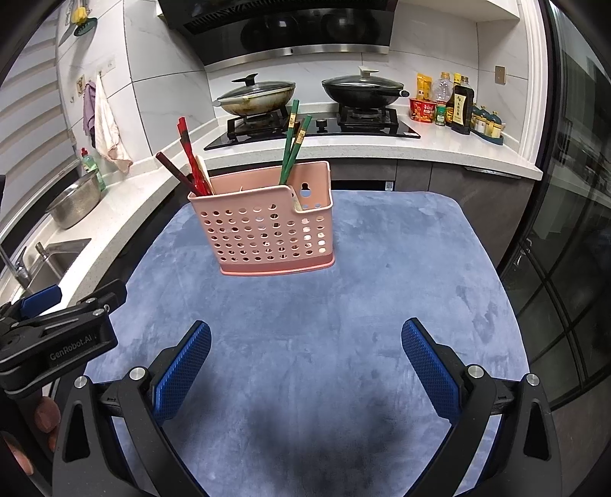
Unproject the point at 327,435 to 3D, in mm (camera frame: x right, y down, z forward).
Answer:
(21, 186, 196)

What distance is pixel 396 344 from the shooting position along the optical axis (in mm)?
262

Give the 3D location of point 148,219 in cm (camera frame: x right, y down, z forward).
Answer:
(-42.3, -10.1, 52.5)

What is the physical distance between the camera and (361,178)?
0.693m

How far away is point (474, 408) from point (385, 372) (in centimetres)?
21.8

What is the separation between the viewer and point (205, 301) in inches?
13.24

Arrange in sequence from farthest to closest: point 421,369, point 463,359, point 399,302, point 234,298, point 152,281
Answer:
point 152,281 → point 234,298 → point 399,302 → point 463,359 → point 421,369

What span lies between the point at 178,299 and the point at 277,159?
49.4cm

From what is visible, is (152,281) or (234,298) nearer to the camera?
(234,298)

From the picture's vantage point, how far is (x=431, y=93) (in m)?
0.853

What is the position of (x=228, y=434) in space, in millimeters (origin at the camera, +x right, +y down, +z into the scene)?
(-87, 198, 199)

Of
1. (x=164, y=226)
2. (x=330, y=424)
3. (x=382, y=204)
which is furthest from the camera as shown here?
(x=164, y=226)

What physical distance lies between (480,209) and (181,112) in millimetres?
1275

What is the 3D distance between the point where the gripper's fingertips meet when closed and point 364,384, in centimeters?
16.0

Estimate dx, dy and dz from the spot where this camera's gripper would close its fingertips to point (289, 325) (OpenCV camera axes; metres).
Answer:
(-0.024, 0.052, 0.169)

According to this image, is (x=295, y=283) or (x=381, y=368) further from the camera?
(x=295, y=283)

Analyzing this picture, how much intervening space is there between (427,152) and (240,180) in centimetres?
56.9

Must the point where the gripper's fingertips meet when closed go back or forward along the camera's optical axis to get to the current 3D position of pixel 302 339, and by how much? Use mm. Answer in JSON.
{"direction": "forward", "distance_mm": 154}

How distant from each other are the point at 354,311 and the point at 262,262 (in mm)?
151

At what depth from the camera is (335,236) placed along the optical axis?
41.1 cm

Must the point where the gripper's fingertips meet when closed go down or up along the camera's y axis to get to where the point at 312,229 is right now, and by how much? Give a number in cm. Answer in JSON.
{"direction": "up", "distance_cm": 7.4}

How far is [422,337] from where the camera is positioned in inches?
3.40

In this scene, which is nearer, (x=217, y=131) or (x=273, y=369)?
(x=273, y=369)

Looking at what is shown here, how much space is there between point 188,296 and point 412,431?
36.5 cm

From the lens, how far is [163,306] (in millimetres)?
334

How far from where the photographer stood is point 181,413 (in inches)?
8.41

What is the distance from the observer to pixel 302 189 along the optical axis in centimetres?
33.5
